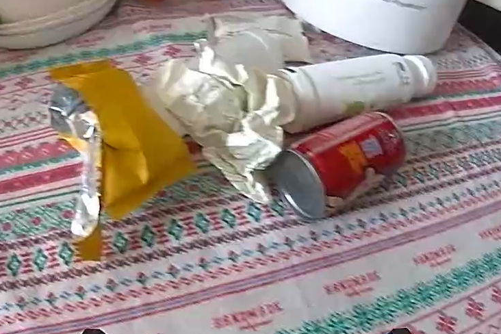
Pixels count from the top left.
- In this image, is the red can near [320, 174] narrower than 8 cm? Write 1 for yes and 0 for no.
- 1
